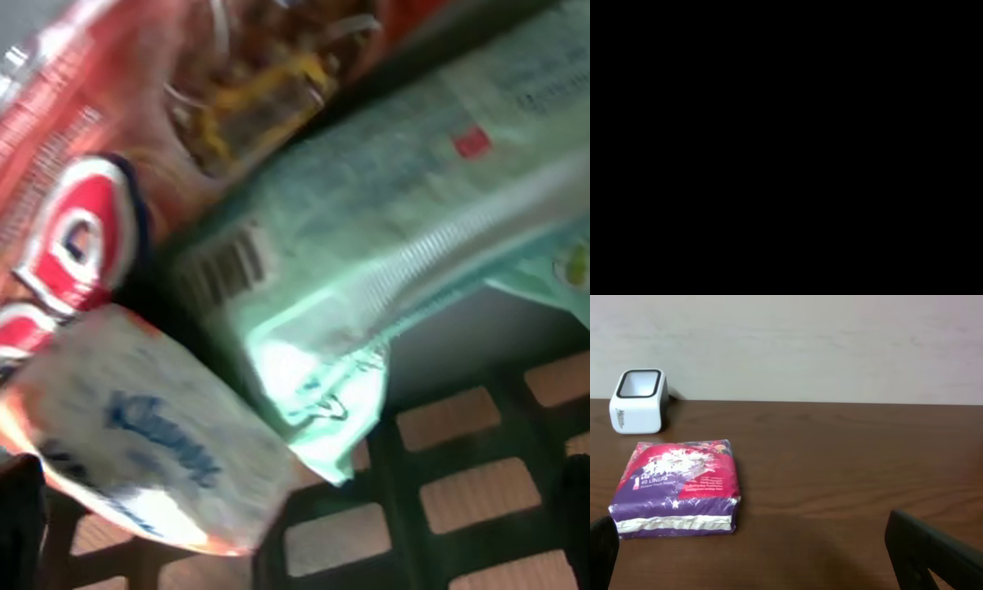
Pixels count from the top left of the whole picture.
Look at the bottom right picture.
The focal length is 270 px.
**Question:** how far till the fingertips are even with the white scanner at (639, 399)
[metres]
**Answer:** ~0.375m.

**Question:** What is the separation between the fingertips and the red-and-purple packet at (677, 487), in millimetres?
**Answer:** ~188mm.

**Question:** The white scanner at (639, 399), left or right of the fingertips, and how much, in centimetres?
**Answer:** 19.1cm to the left.

